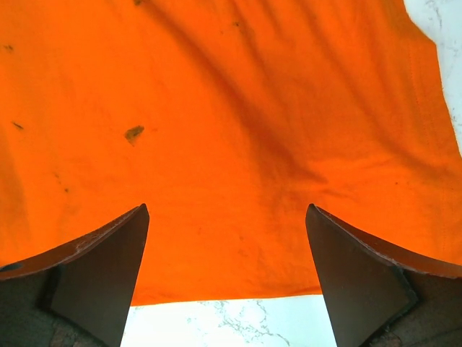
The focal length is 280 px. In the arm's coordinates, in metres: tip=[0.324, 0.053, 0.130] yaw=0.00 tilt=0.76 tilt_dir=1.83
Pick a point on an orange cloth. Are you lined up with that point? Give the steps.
Orange cloth: at (271, 108)
Spot straight below the gripper: (256, 179)
Error right in the image ~ 0.014 m
Error up in the image ~ 0.065 m
Image right, in the arm's axes = (cos(yaw), sin(yaw)) = (cos(0.00), sin(0.00)) = (1.000, 0.000)
Image up, in the arm's axes = (-sin(yaw), cos(yaw)) = (0.000, 1.000)
Move = error right * image right + error up * image up = 0.014 * (1.000, 0.000) + 0.065 * (0.000, 1.000) = (0.014, 0.065) m
New position = tip + move = (0.324, 0.053) + (0.014, 0.065) = (0.338, 0.118) m
Length of the move = sqrt(0.014**2 + 0.065**2) = 0.066 m
Lined up (within 0.02 m)? 0.066 >= 0.02, so no
